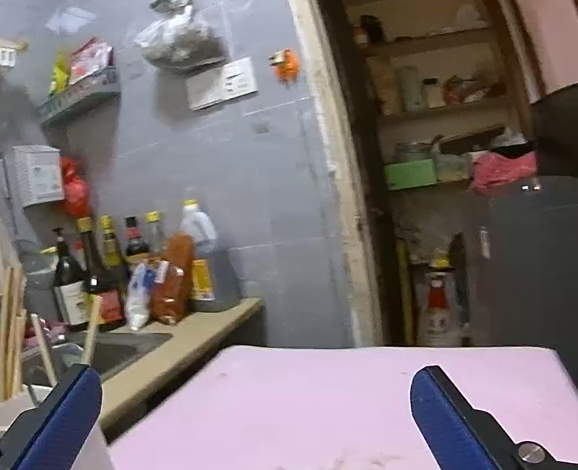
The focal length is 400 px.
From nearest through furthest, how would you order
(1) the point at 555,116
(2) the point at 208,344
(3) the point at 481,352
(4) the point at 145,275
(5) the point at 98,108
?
(3) the point at 481,352 → (2) the point at 208,344 → (4) the point at 145,275 → (5) the point at 98,108 → (1) the point at 555,116

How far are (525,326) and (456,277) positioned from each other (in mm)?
659

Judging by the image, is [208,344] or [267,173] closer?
[208,344]

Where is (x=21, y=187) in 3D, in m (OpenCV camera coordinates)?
(-0.690, -0.134, 0.857)

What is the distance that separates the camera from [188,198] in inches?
37.14

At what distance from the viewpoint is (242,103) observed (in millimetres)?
862

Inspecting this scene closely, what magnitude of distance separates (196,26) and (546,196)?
1056 millimetres

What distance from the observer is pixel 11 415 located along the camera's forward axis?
25.0 centimetres

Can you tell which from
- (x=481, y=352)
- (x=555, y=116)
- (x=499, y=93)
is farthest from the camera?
(x=499, y=93)

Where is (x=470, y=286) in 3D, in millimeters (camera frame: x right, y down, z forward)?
(758, 202, 1519)

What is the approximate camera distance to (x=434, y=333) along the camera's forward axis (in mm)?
1676

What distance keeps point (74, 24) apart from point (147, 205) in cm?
66.2

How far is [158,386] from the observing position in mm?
547

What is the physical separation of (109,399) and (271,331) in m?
0.491

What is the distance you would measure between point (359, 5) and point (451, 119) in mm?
816

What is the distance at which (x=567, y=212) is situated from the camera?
3.253 feet

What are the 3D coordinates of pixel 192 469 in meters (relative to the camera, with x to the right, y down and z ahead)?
(-0.086, 0.220, 0.317)

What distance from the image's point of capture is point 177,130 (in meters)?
0.924

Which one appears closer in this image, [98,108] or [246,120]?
[246,120]

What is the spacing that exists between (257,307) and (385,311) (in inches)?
13.33

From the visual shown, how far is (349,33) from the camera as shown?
1.691 m

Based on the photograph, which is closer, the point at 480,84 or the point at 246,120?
the point at 246,120

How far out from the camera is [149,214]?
950mm
